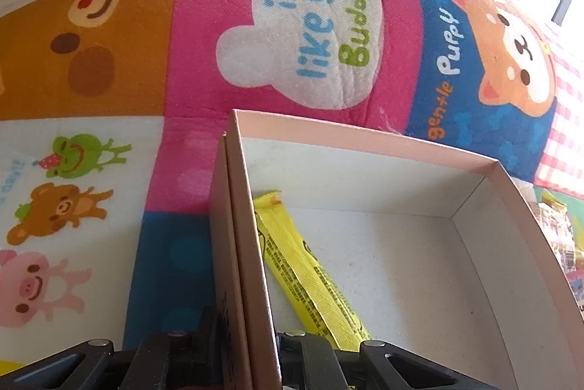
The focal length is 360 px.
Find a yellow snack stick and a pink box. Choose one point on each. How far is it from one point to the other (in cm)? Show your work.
Yellow snack stick: at (304, 278), depth ≈ 17.7 cm
Pink box: at (386, 143), depth ≈ 19.2 cm
Gap across the image ≈ 9.1 cm
Depth gap = 19.2 - 17.7 = 1.5 cm
Distance = sqrt(gap across the image^2 + depth gap^2) = sqrt(9.1^2 + 1.5^2) = 9.2 cm
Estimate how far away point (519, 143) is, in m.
0.285
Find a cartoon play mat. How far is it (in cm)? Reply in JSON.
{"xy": [63, 105], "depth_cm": 23.8}
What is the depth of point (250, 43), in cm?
24.1
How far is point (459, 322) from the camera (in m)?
0.190
